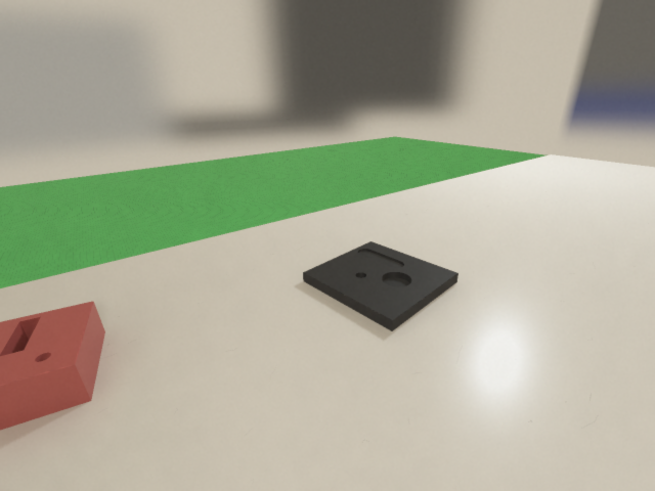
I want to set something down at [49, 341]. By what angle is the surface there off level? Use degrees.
0°
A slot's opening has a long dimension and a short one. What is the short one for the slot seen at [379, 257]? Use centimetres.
1.8 cm
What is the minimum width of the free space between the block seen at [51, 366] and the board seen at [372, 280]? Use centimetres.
18.1 cm
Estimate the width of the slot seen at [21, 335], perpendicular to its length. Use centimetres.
1.3 cm
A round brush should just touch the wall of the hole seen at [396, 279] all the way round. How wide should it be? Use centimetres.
2.9 cm
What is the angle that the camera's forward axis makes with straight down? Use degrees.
65°
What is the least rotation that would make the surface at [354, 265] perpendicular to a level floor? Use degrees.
90°
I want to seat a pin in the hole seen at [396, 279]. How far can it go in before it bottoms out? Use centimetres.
0.7 cm
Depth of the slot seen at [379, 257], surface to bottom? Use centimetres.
0.3 cm
